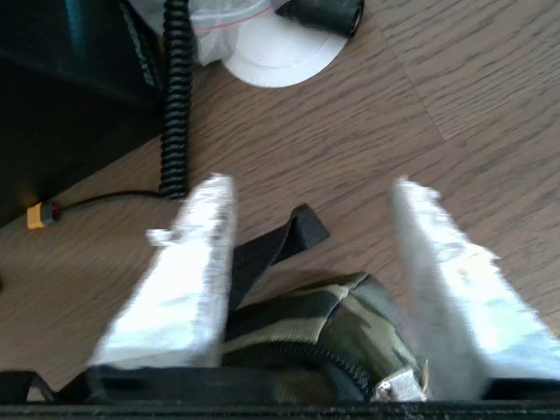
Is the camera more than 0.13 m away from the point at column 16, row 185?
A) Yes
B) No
A

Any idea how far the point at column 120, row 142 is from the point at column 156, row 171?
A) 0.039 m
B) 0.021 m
A

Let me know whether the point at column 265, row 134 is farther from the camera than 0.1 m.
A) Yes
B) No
A

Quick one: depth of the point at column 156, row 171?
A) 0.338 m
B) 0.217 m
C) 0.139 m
A

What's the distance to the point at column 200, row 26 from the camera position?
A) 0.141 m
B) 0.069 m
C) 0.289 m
C

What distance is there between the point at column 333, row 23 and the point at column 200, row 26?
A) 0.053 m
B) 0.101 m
B

